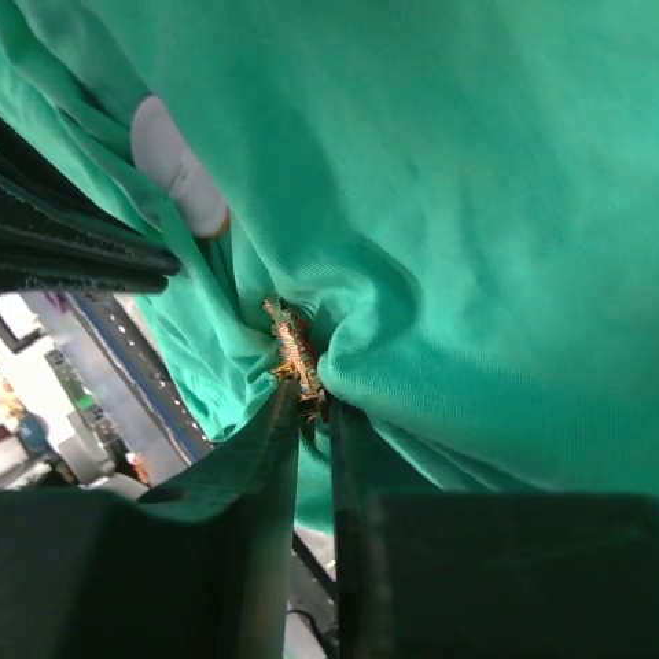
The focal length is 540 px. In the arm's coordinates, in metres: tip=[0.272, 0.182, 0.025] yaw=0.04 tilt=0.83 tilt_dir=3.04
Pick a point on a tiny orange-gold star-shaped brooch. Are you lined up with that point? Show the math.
Tiny orange-gold star-shaped brooch: pixel (290, 328)
Going straight down, the gripper lands at: (314, 393)
Error right in the picture ≈ -0.014 m
Error up in the picture ≈ 0.013 m
Picture right, in the arm's axes = (cos(yaw), sin(yaw)) = (cos(0.04), sin(0.04)) = (0.999, 0.040)
Picture up, in the arm's axes = (-sin(yaw), cos(yaw)) = (-0.040, 0.999)
Move = error right · picture right + error up · picture up = -0.014 · (0.999, 0.040) + 0.013 · (-0.040, 0.999) = (-0.015, 0.012) m
Goal = tip + move = (0.272, 0.182) + (-0.015, 0.012) = (0.257, 0.194) m
Length of the move = √((-0.015)² + 0.012²) = 0.019 m
Lined up (within 0.02 m)? 0.019 < 0.02, so yes
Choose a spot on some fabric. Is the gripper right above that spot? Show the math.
Fabric: pixel (501, 195)
Going straight down, the gripper lands at: (314, 393)
Error right in the picture ≈ 0.037 m
Error up in the picture ≈ 0.073 m
Picture right, in the arm's axes = (cos(yaw), sin(yaw)) = (cos(0.04), sin(0.04)) = (0.999, 0.040)
Picture up, in the arm's axes = (-sin(yaw), cos(yaw)) = (-0.040, 0.999)
Move = error right · picture right + error up · picture up = 0.037 · (0.999, 0.040) + 0.073 · (-0.040, 0.999) = (0.034, 0.074) m
Goal = tip + move = (0.272, 0.182) + (0.034, 0.074) = (0.306, 0.256) m
Length of the move = √(0.034² + 0.074²) = 0.081 m
Lined up (within 0.02 m)? 0.081 ≥ 0.02, so no
